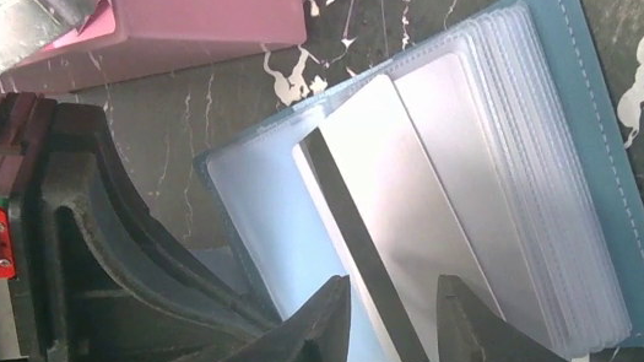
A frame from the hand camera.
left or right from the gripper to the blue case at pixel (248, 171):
left
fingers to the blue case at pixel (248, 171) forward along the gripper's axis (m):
0.06
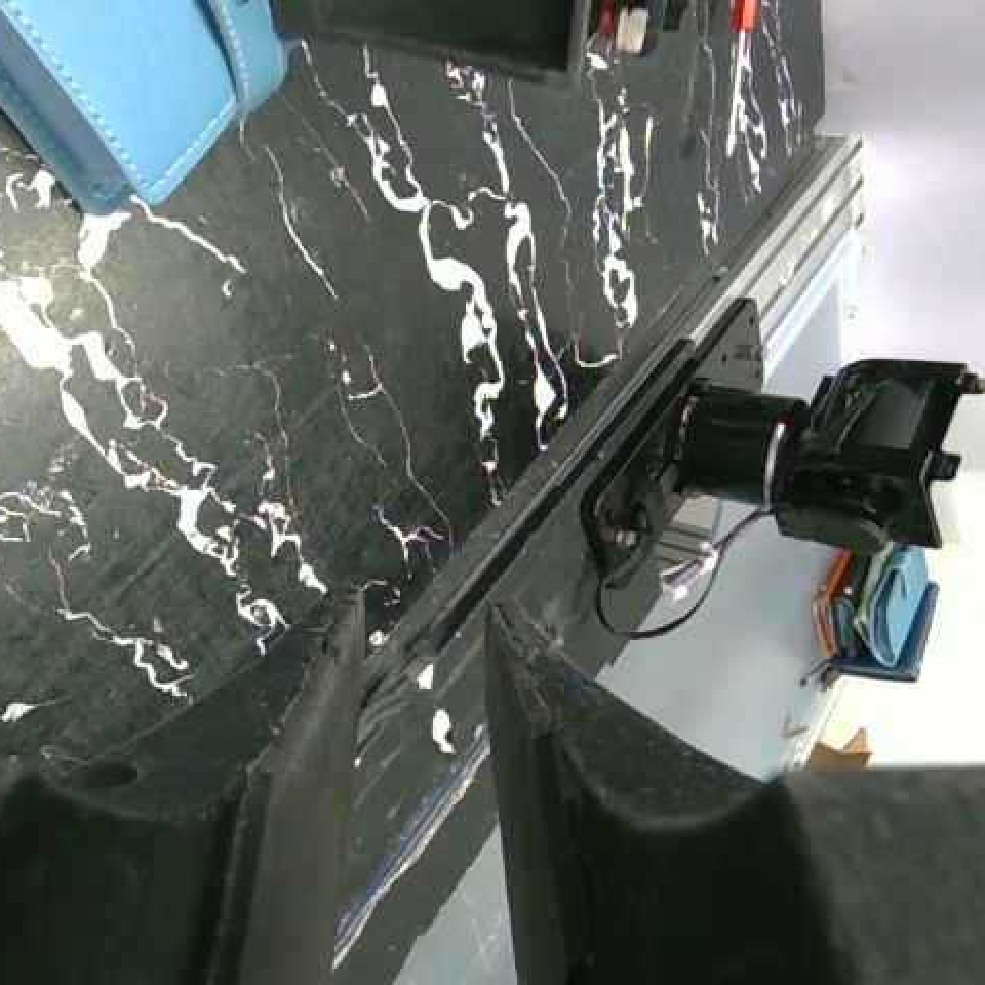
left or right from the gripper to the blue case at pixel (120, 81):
left
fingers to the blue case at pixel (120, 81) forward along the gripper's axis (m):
0.12
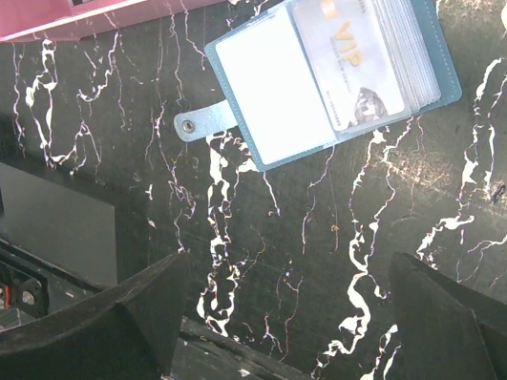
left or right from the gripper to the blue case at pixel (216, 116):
left
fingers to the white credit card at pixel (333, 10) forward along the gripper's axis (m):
0.18
